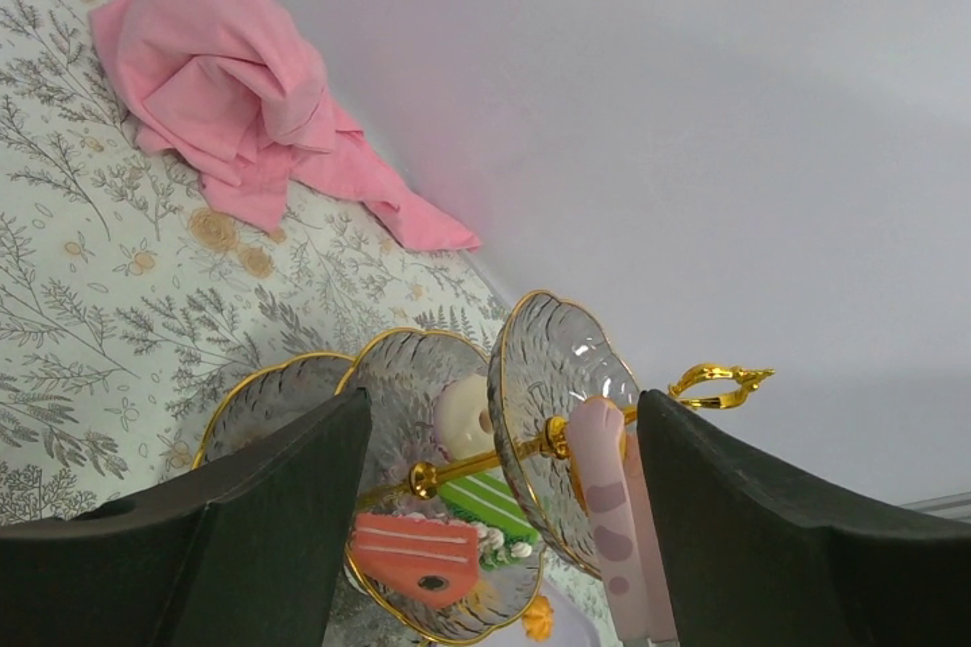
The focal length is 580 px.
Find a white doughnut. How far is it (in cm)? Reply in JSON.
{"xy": [463, 411], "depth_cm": 39.5}
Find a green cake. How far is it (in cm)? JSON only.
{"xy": [492, 500], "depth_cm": 37.5}
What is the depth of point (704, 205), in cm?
63.5
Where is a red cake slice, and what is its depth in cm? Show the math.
Pixel: (416, 556)
Opposite edges: (408, 598), (420, 518)
Size in pixels = sqrt((420 - 408)^2 + (598 - 518)^2) = 81 px
Real size: about 4.3 cm
Distance = focal length * real size / size in pixels = 580 * 4.3 / 81 = 30.8 cm
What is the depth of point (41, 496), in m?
0.31
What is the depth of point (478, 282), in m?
0.73
